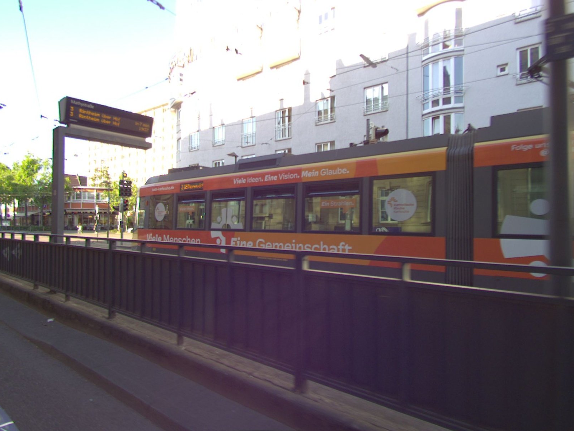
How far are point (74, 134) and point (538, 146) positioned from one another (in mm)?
7965

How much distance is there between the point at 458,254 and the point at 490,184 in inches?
53.9

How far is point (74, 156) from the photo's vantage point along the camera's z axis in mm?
35611

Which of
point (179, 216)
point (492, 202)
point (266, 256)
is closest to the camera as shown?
point (492, 202)

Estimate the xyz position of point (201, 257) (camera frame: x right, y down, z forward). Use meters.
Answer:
(-2.74, 1.31, 11.34)

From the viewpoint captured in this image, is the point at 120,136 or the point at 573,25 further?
the point at 120,136

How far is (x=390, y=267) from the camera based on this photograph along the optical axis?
7727 millimetres

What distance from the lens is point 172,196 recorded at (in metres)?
14.3

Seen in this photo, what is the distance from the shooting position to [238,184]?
1050cm

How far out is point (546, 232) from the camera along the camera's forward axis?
6238mm

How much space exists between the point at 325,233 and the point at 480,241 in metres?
3.21

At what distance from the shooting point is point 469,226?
22.7 ft

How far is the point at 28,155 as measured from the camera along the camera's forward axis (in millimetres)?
68168

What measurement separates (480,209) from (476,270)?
3.58 ft

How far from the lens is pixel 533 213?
20.7 ft

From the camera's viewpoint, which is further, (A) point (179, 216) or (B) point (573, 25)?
(A) point (179, 216)

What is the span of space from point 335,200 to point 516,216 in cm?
351

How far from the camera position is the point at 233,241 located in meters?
10.5

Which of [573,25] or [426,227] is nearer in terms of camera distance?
[573,25]

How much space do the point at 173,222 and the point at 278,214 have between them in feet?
12.7

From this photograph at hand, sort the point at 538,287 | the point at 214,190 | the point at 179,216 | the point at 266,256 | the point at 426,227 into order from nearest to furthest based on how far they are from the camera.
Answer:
the point at 538,287
the point at 426,227
the point at 266,256
the point at 214,190
the point at 179,216

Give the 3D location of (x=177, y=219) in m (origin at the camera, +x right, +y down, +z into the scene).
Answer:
(-3.78, 0.12, 12.11)

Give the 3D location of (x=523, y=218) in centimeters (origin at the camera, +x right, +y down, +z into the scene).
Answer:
(400, 5, 640)
